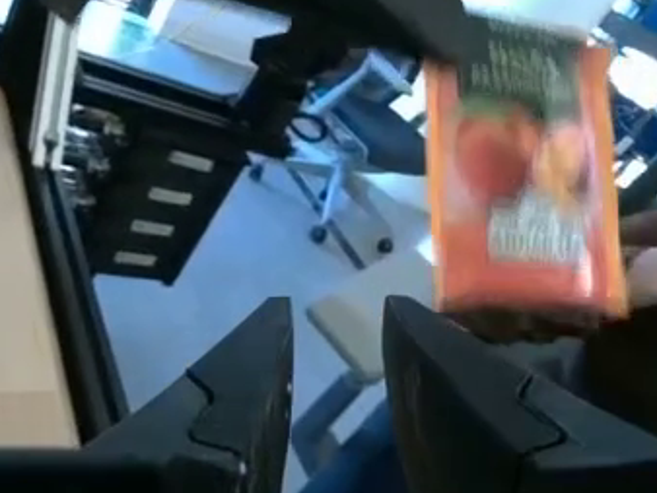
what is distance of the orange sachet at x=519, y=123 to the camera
18.8 centimeters, roughly.
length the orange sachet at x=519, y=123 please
8.7 centimeters.
